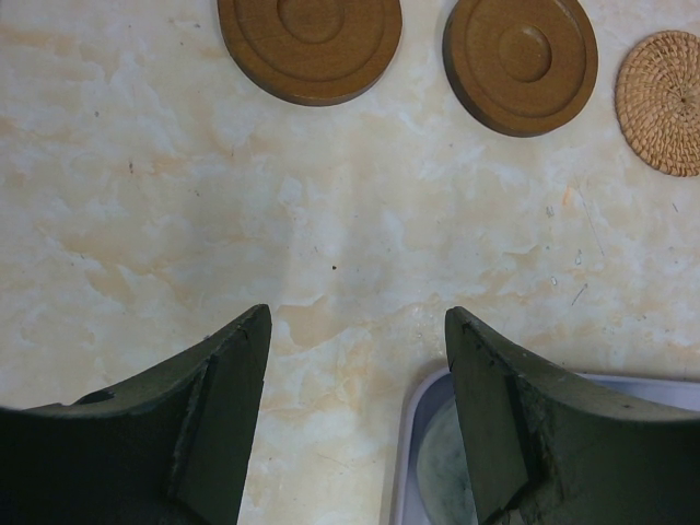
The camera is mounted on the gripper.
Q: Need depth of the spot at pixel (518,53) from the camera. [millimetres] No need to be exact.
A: About 282 millimetres.
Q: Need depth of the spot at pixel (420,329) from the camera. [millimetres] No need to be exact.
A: About 269 millimetres.
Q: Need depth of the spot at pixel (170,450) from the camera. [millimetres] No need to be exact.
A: About 73 millimetres.
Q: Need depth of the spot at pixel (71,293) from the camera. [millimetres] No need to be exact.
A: About 230 millimetres.
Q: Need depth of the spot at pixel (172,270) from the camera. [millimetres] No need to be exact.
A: About 241 millimetres.
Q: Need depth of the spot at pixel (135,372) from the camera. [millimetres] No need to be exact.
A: About 235 millimetres.
